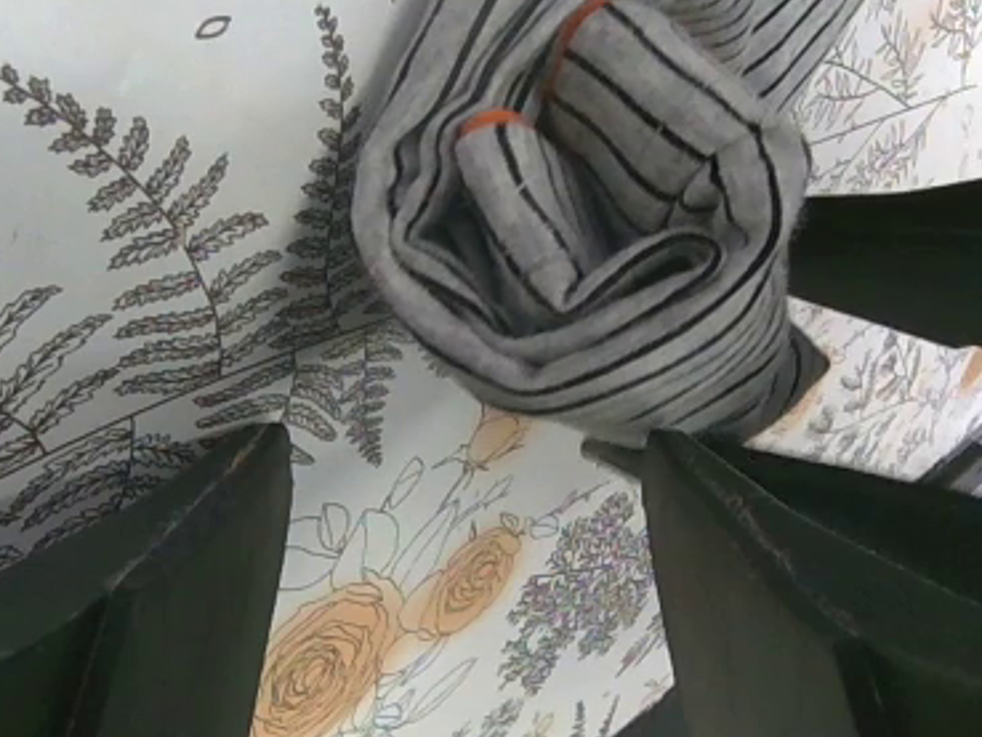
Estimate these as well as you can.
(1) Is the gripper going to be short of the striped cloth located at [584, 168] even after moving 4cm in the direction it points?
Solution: No
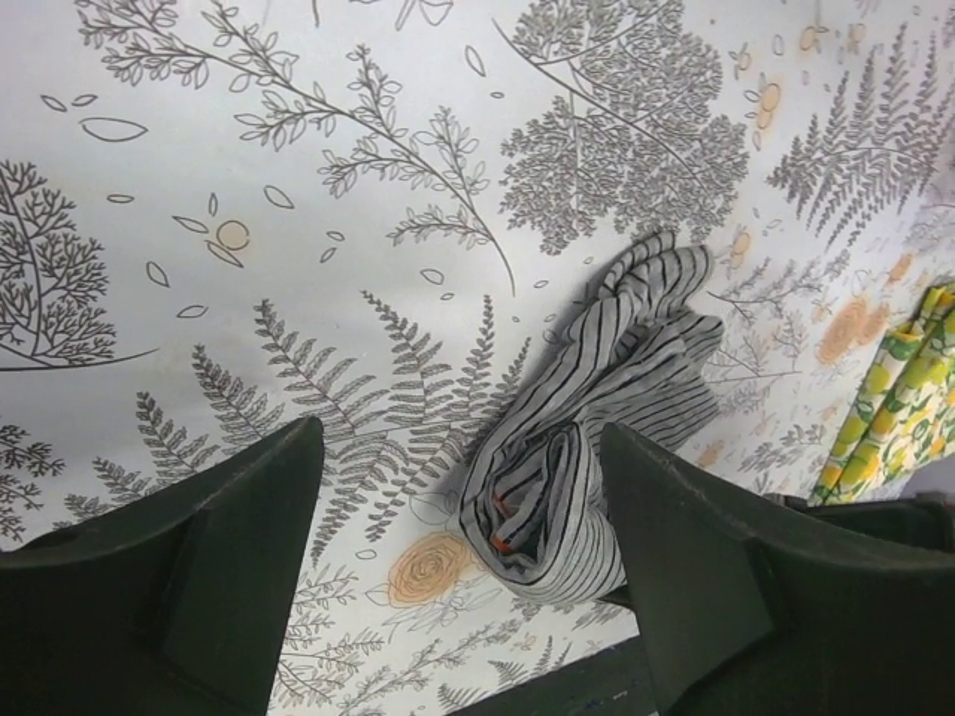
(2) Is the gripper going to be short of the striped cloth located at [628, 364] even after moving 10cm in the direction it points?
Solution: No
